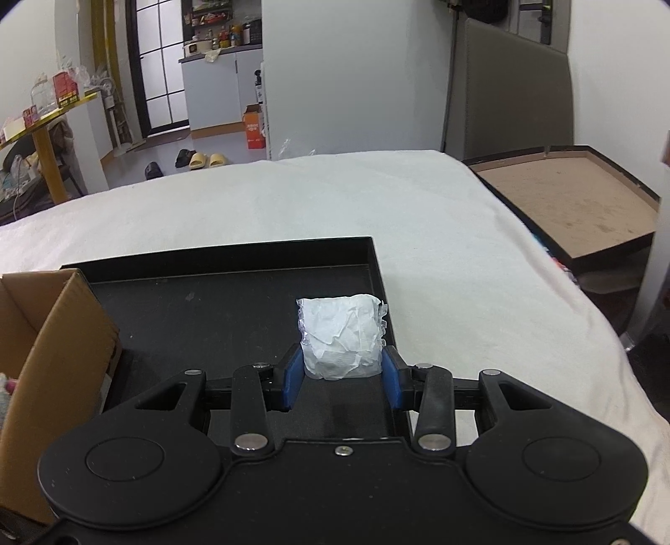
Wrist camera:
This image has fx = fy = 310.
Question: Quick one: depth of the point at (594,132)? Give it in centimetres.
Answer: 58.2 centimetres

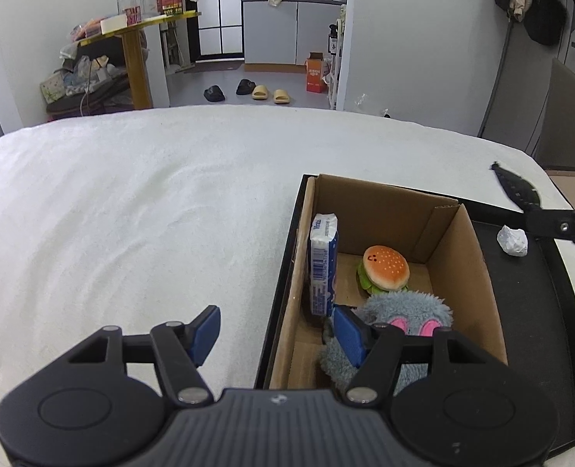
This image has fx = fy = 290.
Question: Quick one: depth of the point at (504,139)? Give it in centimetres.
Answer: 123.4 centimetres

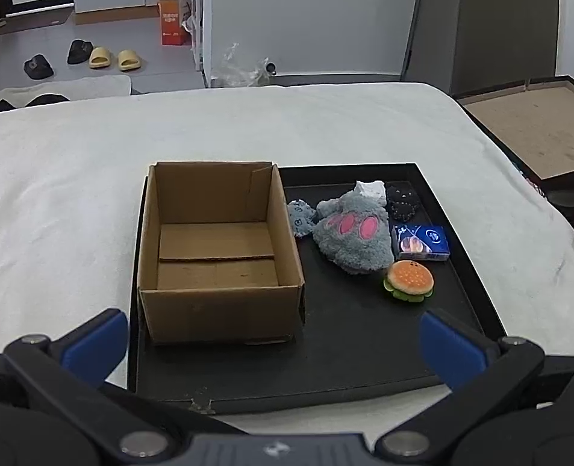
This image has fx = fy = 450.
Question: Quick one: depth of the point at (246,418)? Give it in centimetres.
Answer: 41.3 centimetres

